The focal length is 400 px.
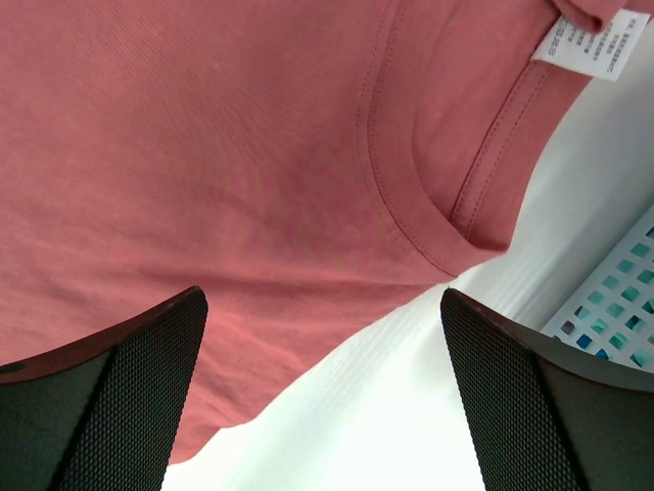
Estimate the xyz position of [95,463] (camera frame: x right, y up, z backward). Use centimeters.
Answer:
(-4.7, -4.4, -7.9)

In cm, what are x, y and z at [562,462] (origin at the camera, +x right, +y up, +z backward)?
(4.3, -4.0, -7.2)

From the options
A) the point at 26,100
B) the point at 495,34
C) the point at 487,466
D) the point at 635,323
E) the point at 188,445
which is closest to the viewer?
the point at 487,466

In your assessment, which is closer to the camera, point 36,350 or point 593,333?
point 36,350

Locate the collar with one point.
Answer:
(410,205)

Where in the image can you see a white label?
[593, 40]

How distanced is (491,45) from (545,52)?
0.078 feet

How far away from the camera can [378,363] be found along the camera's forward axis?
8.74 inches

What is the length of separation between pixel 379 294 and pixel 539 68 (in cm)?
12.2

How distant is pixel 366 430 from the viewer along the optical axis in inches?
9.57

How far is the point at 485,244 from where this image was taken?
0.188 meters

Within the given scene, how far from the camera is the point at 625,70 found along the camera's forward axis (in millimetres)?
179

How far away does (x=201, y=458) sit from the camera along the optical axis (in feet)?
0.734

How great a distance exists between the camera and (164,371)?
11.0 centimetres

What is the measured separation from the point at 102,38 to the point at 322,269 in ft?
0.397

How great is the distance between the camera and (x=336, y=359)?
8.43 inches

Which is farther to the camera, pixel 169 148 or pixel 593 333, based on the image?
pixel 593 333

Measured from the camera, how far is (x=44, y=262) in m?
0.158

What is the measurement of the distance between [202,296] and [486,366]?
0.314ft
